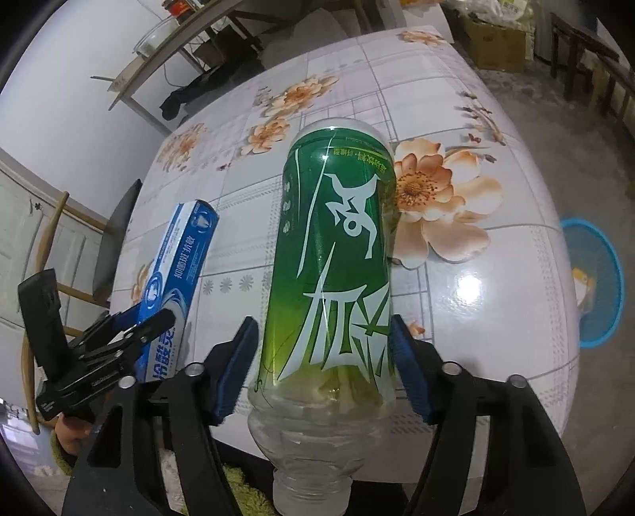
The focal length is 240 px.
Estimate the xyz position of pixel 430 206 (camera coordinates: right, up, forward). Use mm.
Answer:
(71, 37, 150)

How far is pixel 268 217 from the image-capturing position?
0.209 meters

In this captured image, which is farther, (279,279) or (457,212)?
(457,212)

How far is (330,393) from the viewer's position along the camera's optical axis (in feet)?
0.272

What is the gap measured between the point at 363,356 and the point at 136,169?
1.266 metres

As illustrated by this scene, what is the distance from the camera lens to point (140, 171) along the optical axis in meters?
0.861

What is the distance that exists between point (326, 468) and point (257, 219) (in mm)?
197

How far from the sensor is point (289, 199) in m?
0.121

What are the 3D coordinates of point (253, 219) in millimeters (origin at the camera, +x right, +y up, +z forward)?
(-64, 39, 217)

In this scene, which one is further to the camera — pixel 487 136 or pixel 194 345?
pixel 194 345

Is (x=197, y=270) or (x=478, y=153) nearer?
(x=478, y=153)

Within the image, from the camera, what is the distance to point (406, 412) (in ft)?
0.372

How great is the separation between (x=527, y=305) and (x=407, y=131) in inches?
6.43

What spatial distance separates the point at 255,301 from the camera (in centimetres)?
18.2

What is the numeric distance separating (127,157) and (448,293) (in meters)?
1.291

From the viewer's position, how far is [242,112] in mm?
333

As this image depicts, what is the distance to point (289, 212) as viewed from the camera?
0.118 meters

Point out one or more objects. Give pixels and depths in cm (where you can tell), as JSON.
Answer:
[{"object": "blue basket", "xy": [601, 286]}, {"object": "green-labelled plastic bottle", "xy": [333, 258], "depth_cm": 10.3}]
